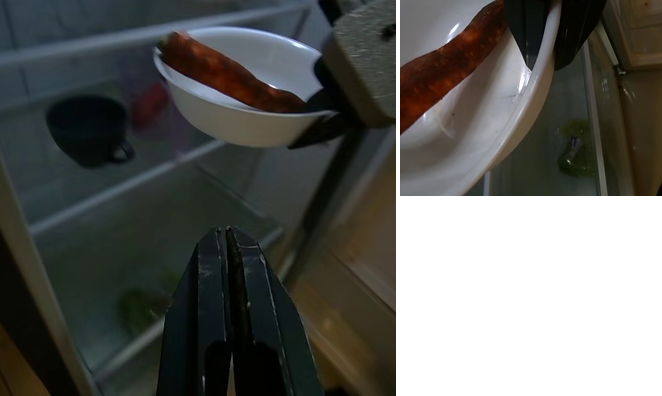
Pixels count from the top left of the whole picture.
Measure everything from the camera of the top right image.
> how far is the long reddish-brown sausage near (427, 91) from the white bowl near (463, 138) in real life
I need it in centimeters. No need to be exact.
A straight line from the white bowl near (463, 138) to the long reddish-brown sausage near (427, 91) would be 4 cm long.
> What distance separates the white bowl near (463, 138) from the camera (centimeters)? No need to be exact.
From the lens, the white bowl near (463, 138) is about 14 cm away.
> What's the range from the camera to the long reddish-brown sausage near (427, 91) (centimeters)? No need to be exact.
The photo places the long reddish-brown sausage near (427, 91) at a depth of 13 cm.
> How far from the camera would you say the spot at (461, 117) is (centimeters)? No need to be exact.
The spot at (461, 117) lies at roughly 15 cm from the camera.
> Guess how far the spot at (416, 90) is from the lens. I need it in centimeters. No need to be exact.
The camera sees the spot at (416, 90) at a depth of 13 cm.
